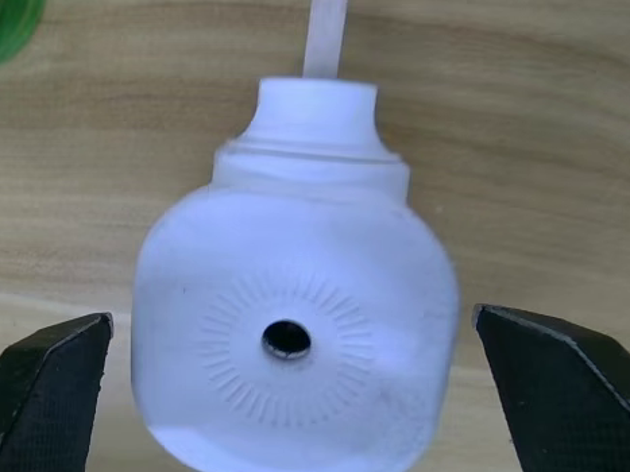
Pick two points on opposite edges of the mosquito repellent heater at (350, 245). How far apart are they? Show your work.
Physical size ≈ 4.8 cm
Endpoints: (167, 214), (450, 262)
Size in pixels = √((450 - 167)² + (262 - 214)²) = 287 px
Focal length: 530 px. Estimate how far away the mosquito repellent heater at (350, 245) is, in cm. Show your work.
Distance from the camera = focal length · physical size / size in pixels = 530 · 4.8 / 287 = 8.9 cm
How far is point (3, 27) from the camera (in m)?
0.108
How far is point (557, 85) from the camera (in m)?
0.108
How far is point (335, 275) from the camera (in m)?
0.084
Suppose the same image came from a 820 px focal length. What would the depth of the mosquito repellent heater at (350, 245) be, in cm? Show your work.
Distance from the camera = focal length · physical size / size in pixels = 820 · 4.8 / 287 = 13.7 cm
